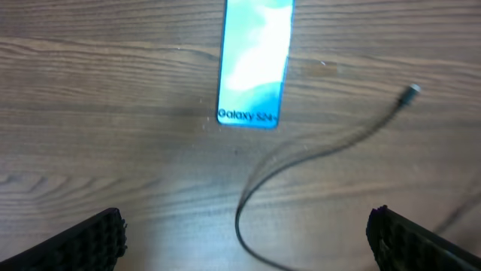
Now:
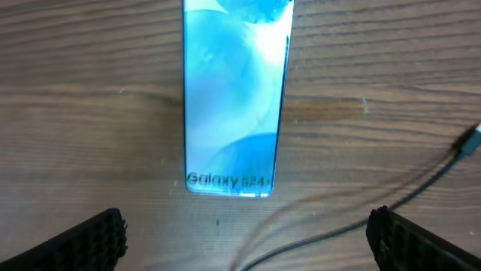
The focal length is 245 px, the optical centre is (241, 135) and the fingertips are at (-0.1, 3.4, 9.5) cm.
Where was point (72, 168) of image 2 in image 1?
[136, 102]
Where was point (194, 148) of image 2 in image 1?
[225, 91]
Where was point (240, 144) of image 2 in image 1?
[257, 89]
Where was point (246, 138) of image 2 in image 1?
[262, 84]
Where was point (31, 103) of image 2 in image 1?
[115, 53]
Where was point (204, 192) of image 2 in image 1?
[230, 124]
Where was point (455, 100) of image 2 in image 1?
[397, 67]
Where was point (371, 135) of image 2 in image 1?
[344, 89]
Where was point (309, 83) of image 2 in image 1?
[303, 50]
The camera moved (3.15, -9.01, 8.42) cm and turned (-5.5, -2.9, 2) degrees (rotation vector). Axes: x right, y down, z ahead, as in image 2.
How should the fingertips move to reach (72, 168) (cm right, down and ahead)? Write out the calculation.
Same point in image 1: (136, 102)
Lens distortion: small
Corrected for the turn = (136, 102) rotated by (5.5, 2.9, -2) degrees = (147, 82)
Shift in y = 82 − 168 = -86 px
Pixels from centre = 82 − 135 = -53 px
Depth = (focal length × move down − pixels from centre × move ahead) ÷ shift = (245 × (-9.01) − (-53) × 8.42) ÷ (-86) = (-2207.45 − (-446.26)) ÷ (-86) = -1761.19 ÷ (-86) = 20.5 cm
Right of the camera ≈ -14.3 cm
Down from the camera ≈ 2.7 cm
Offset = (right, down, depth) − fingertips = (-14.3, 2.7, 20.5) − (-0.1, 3.4, 9.5) = (-14.2, -0.7, 11.0) cm
Is that point where the fingertips would close? no
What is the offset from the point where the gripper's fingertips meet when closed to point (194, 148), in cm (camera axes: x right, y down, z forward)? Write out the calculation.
Same point in image 1: (225, 91)
Lens distortion: small
Corrected for the turn = (225, 91) rotated by (5.5, 2.9, -2) degrees = (235, 67)
Shift in y = 67 − 148 = -81 px
Pixels from centre = 67 − 135 = -68 px
Depth = (focal length × move down − pixels from centre × move ahead) ÷ shift = (245 × (-9.01) − (-68) × 8.42) ÷ (-81) = (-2207.45 − (-572.56)) ÷ (-81) = -1634.89 ÷ (-81) = 20.2 cm
Right of the camera = (x − centre x) × depth ÷ focal length = (194 − 241) × 20.2 ÷ 245 = -3.9 cm
Down from the camera = (y − centre y) × depth ÷ focal length = (148 − 135) × 20.2 ÷ 245 = 1.1 cm
Offset = (right, down, depth) − fingertips = (-3.9, 1.1, 20.2) − (-0.1, 3.4, 9.5) = (-3.8, -2.3, 10.7) cm
Is that point where the fingertips would close? no
